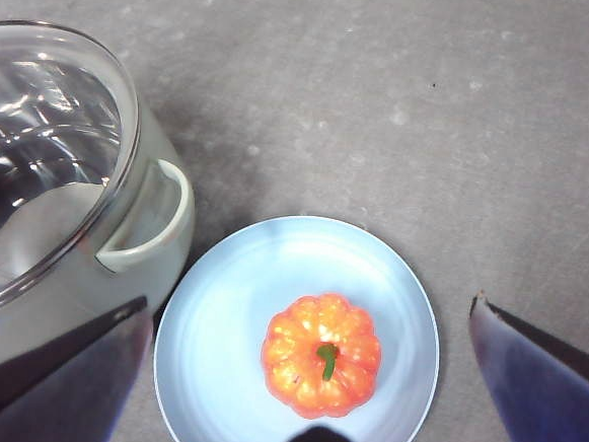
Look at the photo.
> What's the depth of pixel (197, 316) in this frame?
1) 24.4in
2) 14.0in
2
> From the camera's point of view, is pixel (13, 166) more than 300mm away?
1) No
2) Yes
2
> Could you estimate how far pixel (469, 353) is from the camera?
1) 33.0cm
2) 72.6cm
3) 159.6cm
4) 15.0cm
1
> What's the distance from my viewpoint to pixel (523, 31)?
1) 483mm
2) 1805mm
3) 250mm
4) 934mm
1
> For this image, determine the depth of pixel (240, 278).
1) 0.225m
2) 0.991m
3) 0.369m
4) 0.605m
3
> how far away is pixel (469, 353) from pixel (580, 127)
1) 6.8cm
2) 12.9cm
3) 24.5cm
3
